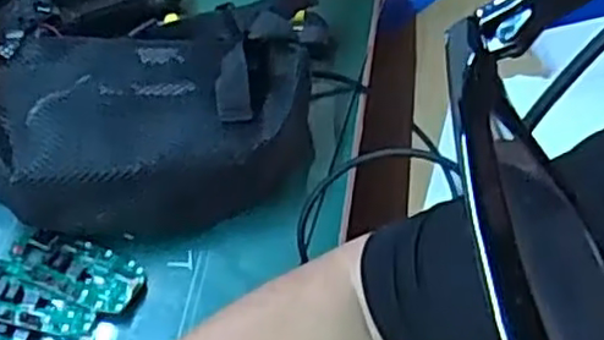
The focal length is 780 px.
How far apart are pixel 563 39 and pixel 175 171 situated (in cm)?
36.7

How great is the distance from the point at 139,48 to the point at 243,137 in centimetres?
12.1

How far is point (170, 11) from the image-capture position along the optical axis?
669 millimetres

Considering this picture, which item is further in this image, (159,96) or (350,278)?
(159,96)

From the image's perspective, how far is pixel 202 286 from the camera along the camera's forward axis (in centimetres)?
52.2

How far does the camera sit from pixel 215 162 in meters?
0.520

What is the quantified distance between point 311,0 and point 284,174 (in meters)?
0.148

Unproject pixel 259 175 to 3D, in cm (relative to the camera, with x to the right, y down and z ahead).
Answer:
(-3.0, 0.3, 54.1)

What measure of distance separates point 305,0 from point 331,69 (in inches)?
2.28

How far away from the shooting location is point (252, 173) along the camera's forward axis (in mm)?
537

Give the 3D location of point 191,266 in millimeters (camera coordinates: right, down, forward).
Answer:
(-75, 64, 535)

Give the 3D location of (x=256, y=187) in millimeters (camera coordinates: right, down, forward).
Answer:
(-32, 12, 547)

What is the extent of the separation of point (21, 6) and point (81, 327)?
0.303 meters

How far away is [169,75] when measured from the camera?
572mm

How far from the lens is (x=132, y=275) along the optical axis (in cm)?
52.9

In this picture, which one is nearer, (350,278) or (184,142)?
(350,278)

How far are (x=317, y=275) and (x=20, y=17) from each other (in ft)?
1.242

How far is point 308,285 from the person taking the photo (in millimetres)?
440

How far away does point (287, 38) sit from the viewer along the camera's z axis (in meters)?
0.562

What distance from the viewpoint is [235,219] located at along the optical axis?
1.818ft

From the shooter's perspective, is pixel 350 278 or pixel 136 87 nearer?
pixel 350 278
